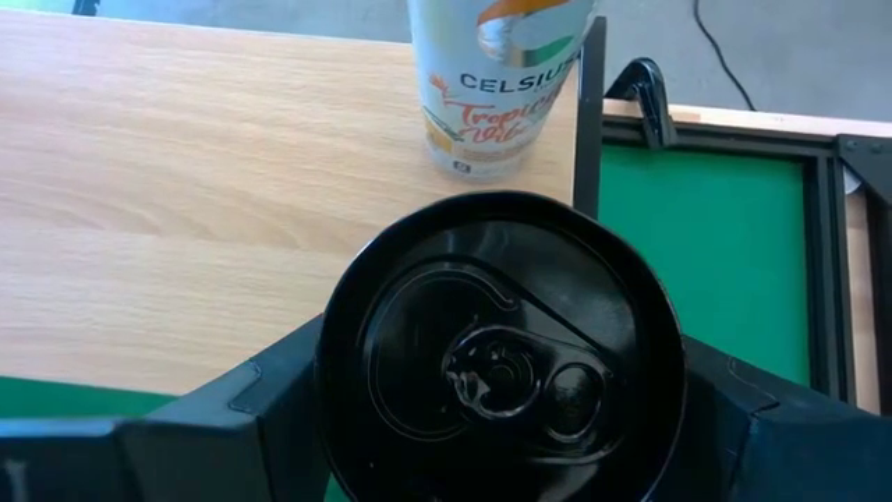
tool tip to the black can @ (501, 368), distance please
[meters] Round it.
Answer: 0.03
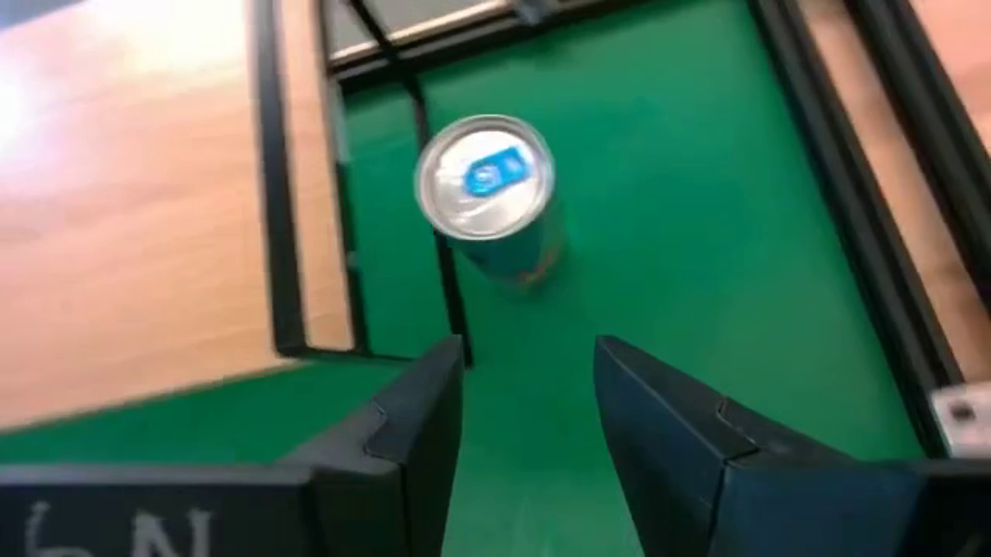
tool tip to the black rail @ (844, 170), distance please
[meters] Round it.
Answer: 0.27
